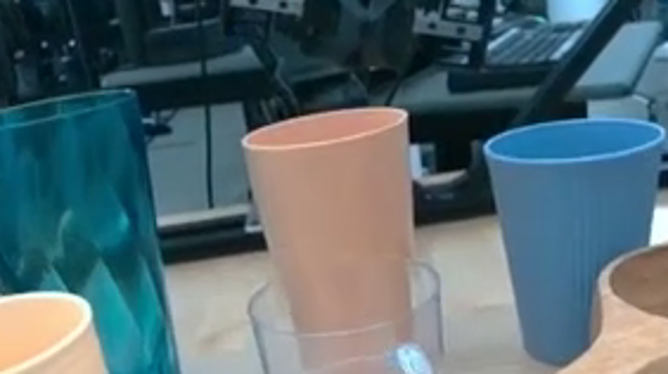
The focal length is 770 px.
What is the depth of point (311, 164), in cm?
32.2
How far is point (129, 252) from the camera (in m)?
0.350
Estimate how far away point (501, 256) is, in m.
0.653
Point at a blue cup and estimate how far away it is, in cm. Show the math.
Position in the image: (572, 166)
Edge pixels: (507, 253), (649, 224)
Span in the image = sqrt((649 - 507)^2 + (253 - 224)^2) = 145 px
Actual span: about 6.4 cm
Depth = focal length * actual span / span in the image = 770 * 6.4 / 145 = 34.0 cm
